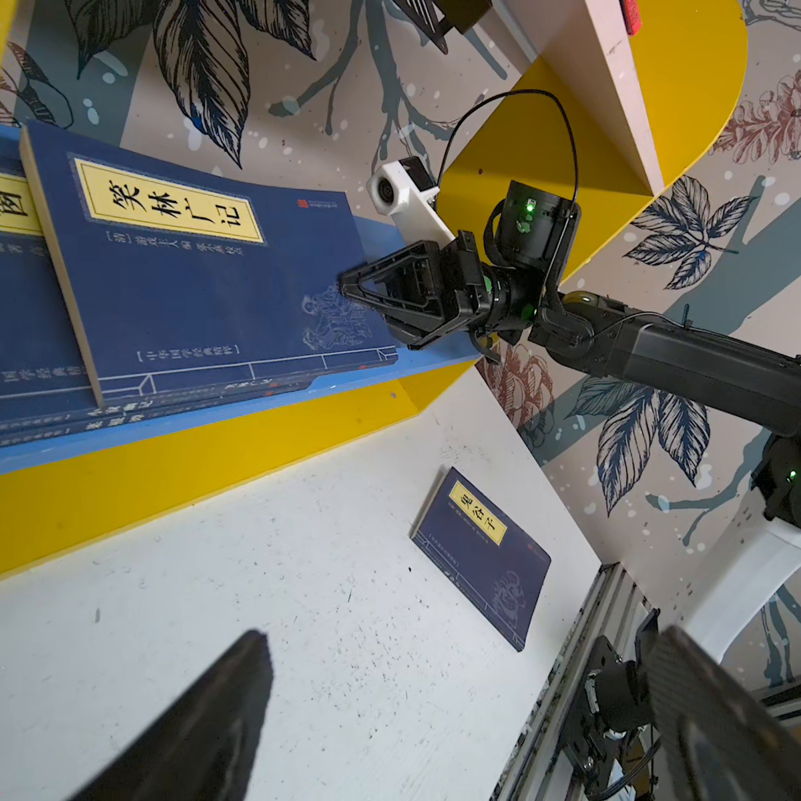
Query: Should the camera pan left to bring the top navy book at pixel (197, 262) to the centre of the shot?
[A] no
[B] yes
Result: [B] yes
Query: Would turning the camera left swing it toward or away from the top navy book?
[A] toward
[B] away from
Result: [A] toward
